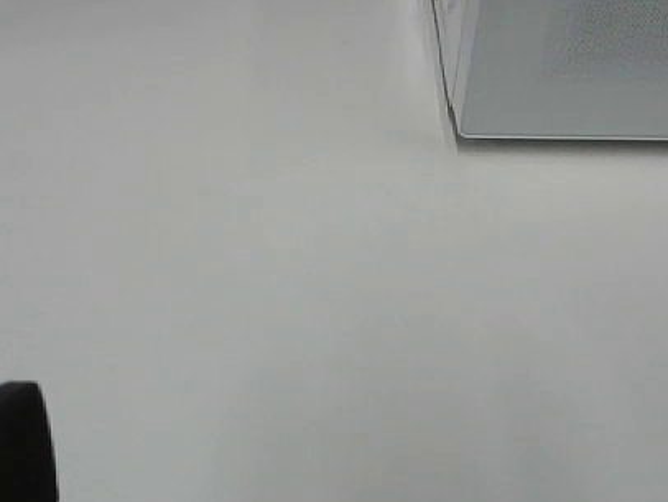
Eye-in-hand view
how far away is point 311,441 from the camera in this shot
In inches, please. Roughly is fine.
15

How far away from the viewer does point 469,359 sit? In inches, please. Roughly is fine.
16

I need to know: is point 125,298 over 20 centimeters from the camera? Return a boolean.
true

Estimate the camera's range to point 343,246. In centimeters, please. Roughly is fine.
47

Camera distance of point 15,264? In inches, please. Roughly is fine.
18

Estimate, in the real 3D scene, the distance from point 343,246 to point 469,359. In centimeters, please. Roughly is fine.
10

